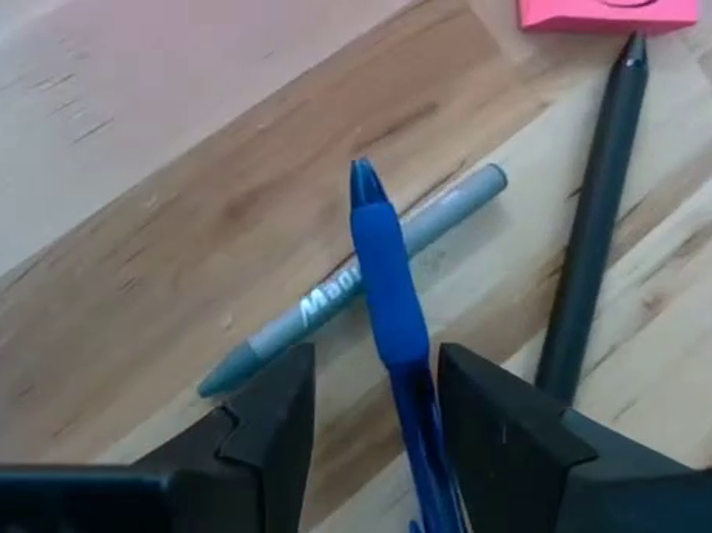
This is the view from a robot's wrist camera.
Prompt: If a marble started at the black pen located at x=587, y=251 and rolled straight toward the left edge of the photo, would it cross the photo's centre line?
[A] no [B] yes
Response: [B] yes

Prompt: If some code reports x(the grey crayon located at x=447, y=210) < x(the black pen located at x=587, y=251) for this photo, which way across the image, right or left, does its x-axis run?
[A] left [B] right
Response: [B] right

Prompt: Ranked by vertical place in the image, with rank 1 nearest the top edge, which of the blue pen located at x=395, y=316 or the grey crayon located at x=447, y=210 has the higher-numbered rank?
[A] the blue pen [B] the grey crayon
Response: [A] the blue pen

